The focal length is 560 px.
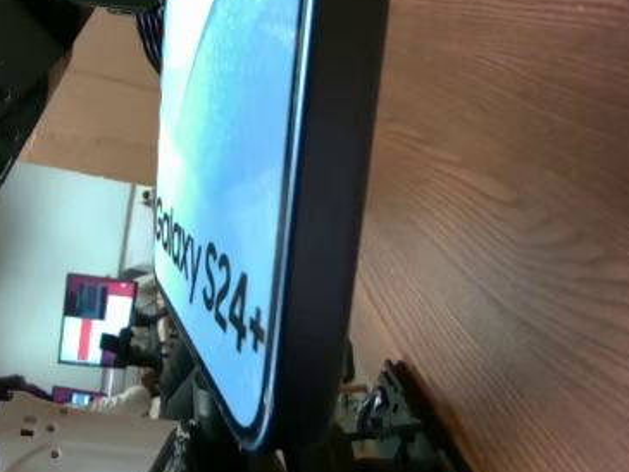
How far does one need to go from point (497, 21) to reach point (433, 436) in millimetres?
363

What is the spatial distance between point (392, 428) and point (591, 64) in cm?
31.8

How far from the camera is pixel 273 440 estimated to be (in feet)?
0.225

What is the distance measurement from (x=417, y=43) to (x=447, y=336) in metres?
0.339

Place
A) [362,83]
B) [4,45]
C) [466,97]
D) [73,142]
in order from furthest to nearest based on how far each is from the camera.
[73,142], [466,97], [4,45], [362,83]

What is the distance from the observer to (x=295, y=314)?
67 mm

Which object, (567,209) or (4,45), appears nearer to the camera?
(4,45)

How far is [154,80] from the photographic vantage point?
2.532 ft

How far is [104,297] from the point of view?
8.400 ft

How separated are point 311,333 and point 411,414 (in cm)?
45.9

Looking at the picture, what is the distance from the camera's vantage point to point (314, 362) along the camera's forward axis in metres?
0.068

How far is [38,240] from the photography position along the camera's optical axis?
3.443m

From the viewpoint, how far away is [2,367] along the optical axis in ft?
11.512

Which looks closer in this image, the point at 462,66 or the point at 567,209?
the point at 567,209

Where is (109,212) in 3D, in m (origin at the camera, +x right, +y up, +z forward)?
(-1.342, 0.153, 3.519)

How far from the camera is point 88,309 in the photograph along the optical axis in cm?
250.4

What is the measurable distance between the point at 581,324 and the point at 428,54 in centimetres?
35.7

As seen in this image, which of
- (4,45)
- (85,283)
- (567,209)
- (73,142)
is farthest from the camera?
(85,283)

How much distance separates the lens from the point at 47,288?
3499mm

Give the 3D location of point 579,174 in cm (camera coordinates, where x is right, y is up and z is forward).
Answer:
(17.7, 4.1, 40.5)

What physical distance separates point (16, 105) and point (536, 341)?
36.3cm

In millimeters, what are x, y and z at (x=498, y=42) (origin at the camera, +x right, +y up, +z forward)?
(157, 168, 516)

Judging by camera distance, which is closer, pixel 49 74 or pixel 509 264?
pixel 49 74
